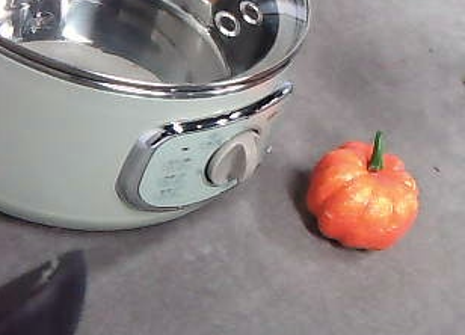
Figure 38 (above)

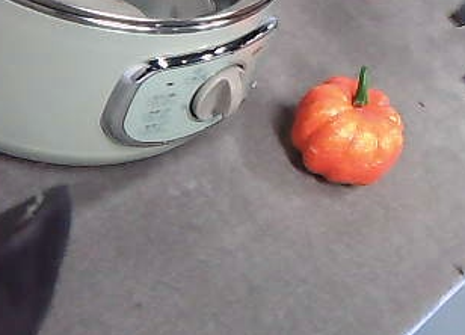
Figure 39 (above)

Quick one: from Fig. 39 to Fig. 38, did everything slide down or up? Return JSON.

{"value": "down"}

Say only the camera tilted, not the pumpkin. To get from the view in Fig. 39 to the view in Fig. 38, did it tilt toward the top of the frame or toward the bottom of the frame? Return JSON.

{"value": "toward the top of the frame"}

